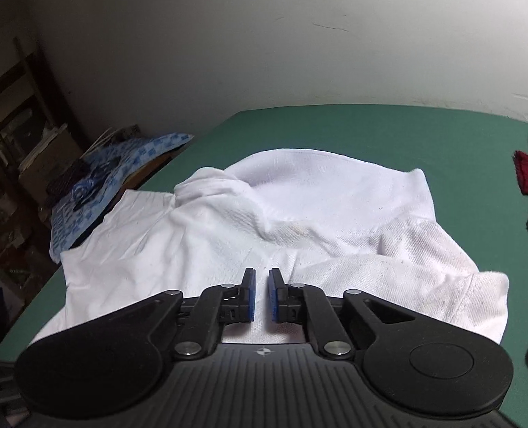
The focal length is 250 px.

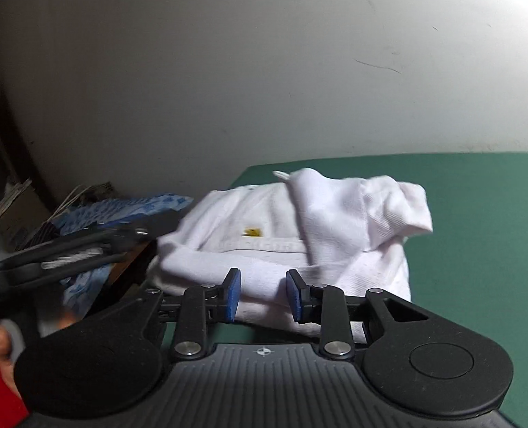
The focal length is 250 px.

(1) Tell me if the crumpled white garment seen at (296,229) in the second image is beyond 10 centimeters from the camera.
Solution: Yes
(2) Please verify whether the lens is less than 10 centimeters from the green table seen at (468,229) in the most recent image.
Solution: No
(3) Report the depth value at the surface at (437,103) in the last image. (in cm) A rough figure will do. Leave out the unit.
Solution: 27
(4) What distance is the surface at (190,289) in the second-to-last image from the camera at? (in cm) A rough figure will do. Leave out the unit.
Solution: 18
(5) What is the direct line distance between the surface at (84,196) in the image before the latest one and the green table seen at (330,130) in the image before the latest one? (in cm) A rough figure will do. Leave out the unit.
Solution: 64
